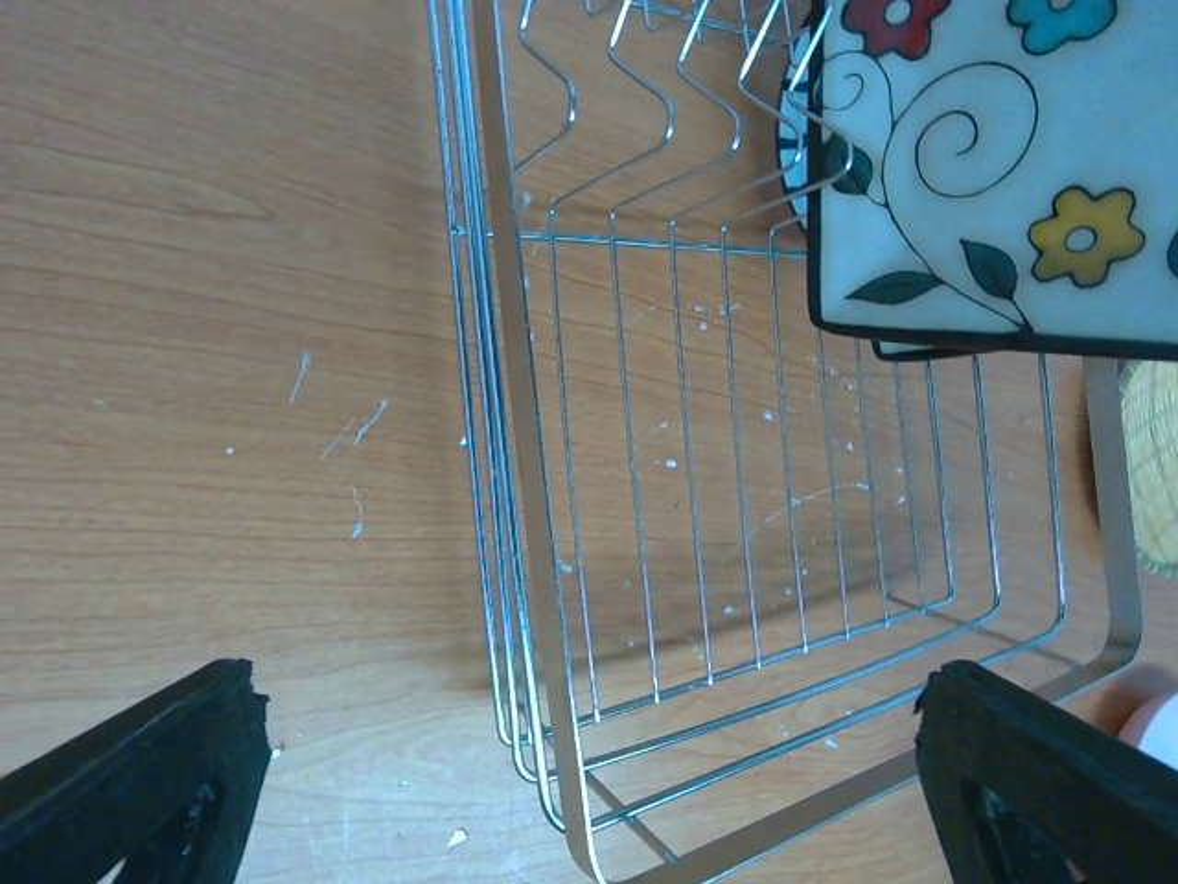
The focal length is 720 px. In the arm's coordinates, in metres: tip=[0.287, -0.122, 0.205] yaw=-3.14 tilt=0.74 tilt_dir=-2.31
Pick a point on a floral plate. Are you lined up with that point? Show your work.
Floral plate: pixel (1007, 188)
Going straight down, the gripper lands at: (313, 582)
Gap right in the picture ≈ 0.212 m
Gap up in the picture ≈ 0.144 m
Picture right, in the arm's axes = (cos(yaw), sin(yaw)) = (cos(-3.14), sin(-3.14)) = (-1.000, -0.002)
Picture up, in the arm's axes = (-sin(yaw), cos(yaw)) = (0.002, -1.000)
Move = gap right × picture right + gap up × picture up = 0.212 × (-1.000, -0.002) + 0.144 × (0.002, -1.000) = (-0.212, -0.144) m
Target = tip + move = (0.287, -0.122) + (-0.212, -0.144) = (0.075, -0.266) m
Length of the move = √((-0.212)² + (-0.144)²) = 0.256 m
Lined up (within 0.02 m)? 0.256 ≥ 0.02, so no
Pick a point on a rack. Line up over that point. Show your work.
Rack: pixel (746, 523)
Going straight down, the gripper lands at: (313, 582)
Gap right in the picture ≈ 0.208 m
Gap up in the picture ≈ 0.020 m
Picture right, in the arm's axes = (cos(yaw), sin(yaw)) = (cos(-3.14), sin(-3.14)) = (-1.000, -0.002)
Picture up, in the arm's axes = (-sin(yaw), cos(yaw)) = (0.002, -1.000)
Move = gap right × picture right + gap up × picture up = 0.208 × (-1.000, -0.002) + 0.020 × (0.002, -1.000) = (-0.208, -0.020) m
Target = tip + move = (0.287, -0.122) + (-0.208, -0.020) = (0.079, -0.142) m
Length of the move = √((-0.208)² + (-0.020)²) = 0.209 m
Lined up to begin with (within 0.02 m)? 0.209 ≥ 0.02, so no
